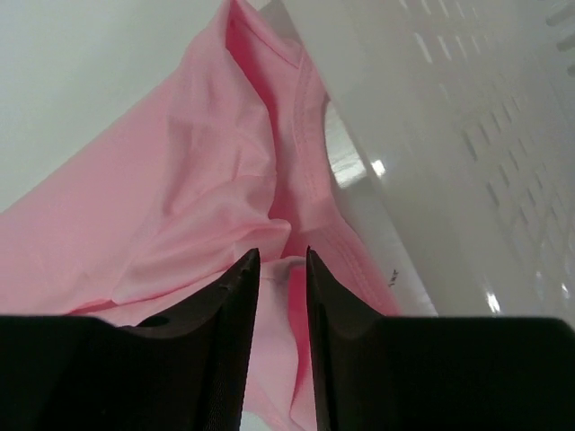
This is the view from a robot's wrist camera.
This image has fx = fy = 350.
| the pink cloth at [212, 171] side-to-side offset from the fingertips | 39 mm to the left |
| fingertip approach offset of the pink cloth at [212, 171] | 57 mm |
